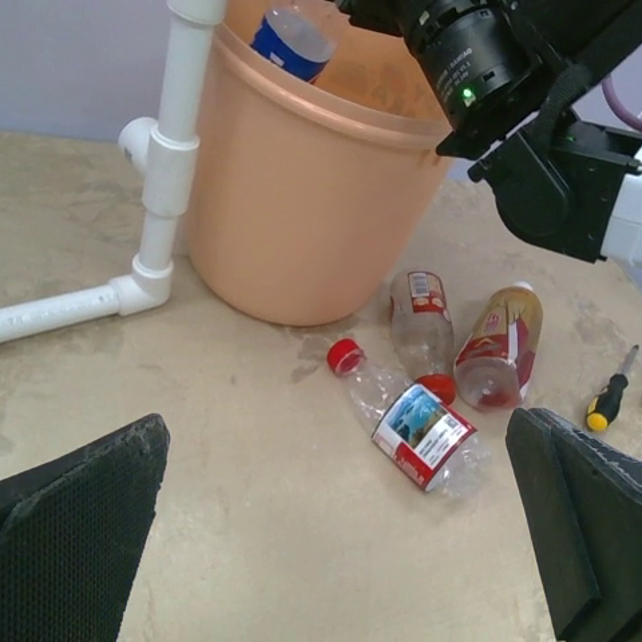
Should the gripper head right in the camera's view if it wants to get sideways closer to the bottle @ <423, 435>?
yes
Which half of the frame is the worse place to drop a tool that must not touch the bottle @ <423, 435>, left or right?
right
